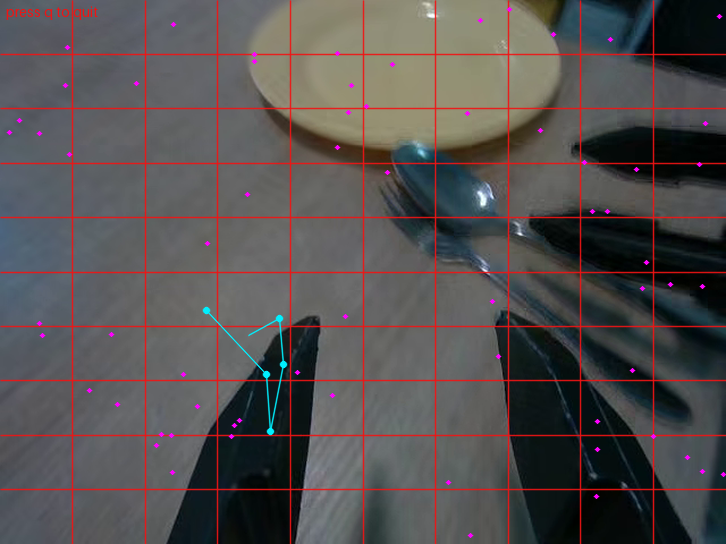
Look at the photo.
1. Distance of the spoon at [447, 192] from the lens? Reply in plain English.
The spoon at [447, 192] is at a depth of 23.5 centimeters.
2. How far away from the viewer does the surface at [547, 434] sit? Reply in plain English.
Relative to the camera, the surface at [547, 434] sits at a depth of 7.8 centimeters.
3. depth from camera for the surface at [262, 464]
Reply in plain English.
The surface at [262, 464] appears at a camera distance of 6.7 centimeters.
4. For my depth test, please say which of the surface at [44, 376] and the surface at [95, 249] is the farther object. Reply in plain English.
Between the surface at [44, 376] and the surface at [95, 249], the more distant from the lens is the surface at [95, 249].
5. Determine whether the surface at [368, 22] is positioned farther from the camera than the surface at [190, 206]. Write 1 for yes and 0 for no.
1
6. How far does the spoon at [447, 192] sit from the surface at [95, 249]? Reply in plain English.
The 3D distance between the surface at [95, 249] and the spoon at [447, 192] comes to 17.7 centimeters.
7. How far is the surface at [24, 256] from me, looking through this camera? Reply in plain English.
The camera sees the surface at [24, 256] at a depth of 22.5 centimeters.
